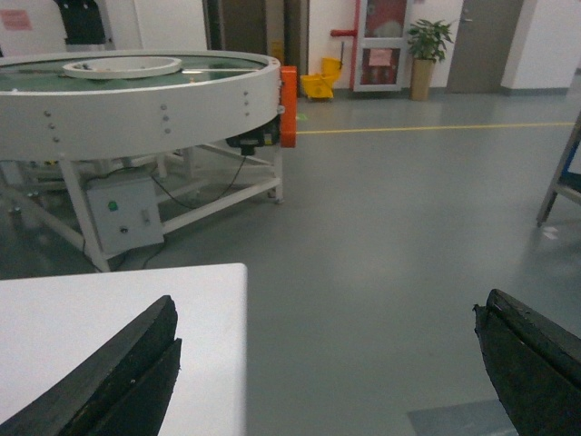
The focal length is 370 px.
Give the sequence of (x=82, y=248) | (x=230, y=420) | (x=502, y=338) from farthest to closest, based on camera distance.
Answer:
(x=82, y=248)
(x=230, y=420)
(x=502, y=338)

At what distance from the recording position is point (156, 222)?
5.341 feet

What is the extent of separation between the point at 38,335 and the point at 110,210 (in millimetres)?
1189

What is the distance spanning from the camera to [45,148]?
4.287ft

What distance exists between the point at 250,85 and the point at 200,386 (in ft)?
4.93

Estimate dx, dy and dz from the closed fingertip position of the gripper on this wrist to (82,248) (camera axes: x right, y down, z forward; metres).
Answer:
(-0.978, 0.074, 1.542)

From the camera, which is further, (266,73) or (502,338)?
(266,73)

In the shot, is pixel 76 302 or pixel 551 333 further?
pixel 76 302

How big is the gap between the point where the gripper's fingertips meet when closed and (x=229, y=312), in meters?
0.37

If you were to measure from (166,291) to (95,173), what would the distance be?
4.649 ft

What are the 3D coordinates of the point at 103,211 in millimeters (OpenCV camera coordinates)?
(-788, -64, 1487)

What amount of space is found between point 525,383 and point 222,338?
0.37 meters

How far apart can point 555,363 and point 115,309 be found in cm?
47.9

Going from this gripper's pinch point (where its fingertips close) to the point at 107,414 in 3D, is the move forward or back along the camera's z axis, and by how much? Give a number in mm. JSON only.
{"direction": "back", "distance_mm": 30}

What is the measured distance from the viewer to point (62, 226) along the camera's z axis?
1.75 m

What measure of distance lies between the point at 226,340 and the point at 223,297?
0.07 metres

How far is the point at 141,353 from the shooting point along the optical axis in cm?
8.1

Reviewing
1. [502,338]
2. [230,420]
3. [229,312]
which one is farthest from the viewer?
[229,312]

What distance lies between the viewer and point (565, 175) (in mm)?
2077

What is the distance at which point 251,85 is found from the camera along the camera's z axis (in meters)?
1.64

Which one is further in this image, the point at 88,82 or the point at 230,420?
the point at 88,82

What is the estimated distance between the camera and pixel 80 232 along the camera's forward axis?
6.206 feet

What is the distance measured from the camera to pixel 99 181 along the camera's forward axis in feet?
4.88

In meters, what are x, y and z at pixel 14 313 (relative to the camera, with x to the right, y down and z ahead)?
(-0.352, 0.108, 0.454)

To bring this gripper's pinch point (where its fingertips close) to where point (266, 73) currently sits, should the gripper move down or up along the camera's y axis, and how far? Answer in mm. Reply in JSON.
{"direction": "up", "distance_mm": 755}

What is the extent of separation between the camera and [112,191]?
1.48 m

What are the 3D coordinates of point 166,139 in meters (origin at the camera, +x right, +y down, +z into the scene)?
(-0.507, -0.339, 1.414)
